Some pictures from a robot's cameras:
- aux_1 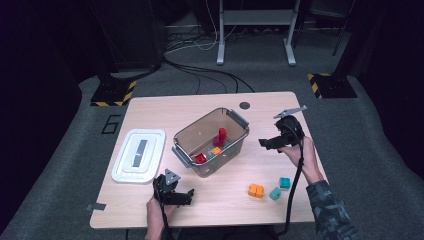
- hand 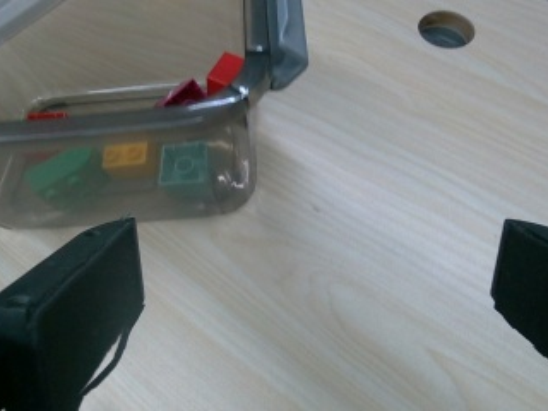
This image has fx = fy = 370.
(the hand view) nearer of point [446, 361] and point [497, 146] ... Point [446, 361]
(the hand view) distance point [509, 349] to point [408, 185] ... 121 mm
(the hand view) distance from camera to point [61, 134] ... 145 mm
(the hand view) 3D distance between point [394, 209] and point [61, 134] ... 206 mm
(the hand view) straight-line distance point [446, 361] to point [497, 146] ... 166 mm
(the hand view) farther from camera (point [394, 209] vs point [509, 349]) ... Point [394, 209]
